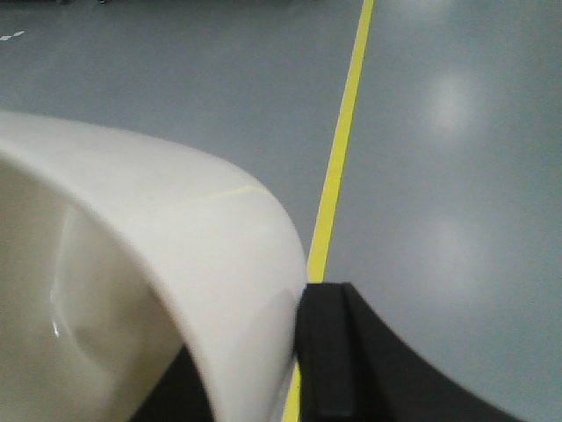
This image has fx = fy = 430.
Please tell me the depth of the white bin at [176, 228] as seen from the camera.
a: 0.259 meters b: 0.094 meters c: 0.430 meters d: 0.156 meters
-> b
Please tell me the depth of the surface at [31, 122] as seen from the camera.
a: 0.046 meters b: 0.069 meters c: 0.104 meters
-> c
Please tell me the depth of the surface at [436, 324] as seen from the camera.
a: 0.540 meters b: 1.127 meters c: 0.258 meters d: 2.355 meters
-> b
